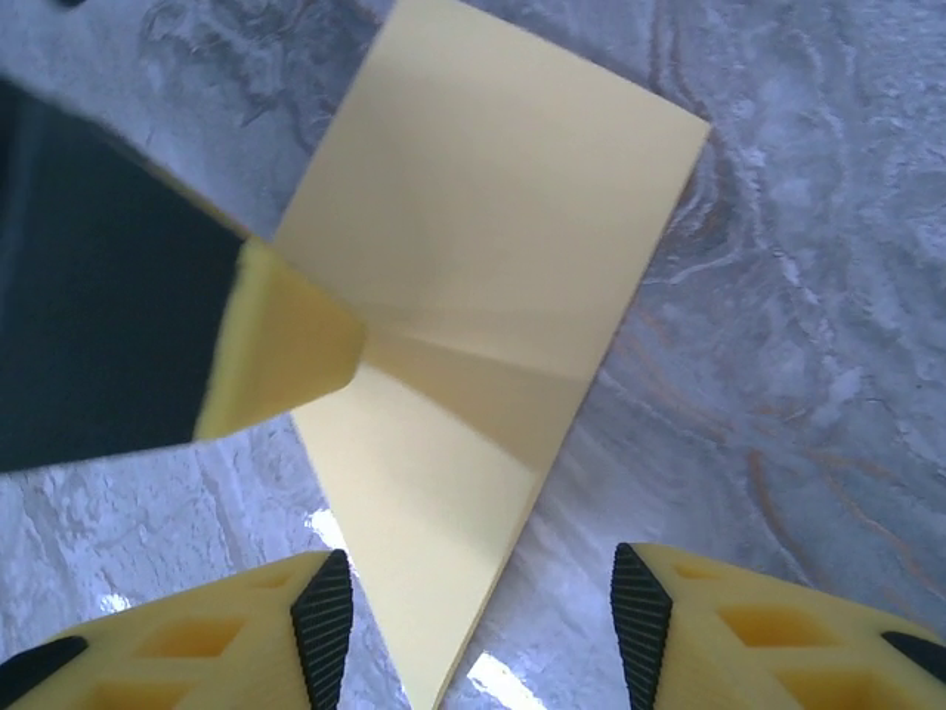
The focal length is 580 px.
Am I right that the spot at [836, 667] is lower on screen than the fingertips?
Yes.
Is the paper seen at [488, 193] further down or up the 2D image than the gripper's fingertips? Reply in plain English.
The paper seen at [488, 193] is further up in the 2D image.
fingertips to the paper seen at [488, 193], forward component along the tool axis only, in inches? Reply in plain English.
The forward distance from the fingertips along the gripper's pointing direction to the paper seen at [488, 193] is 4.6 in.
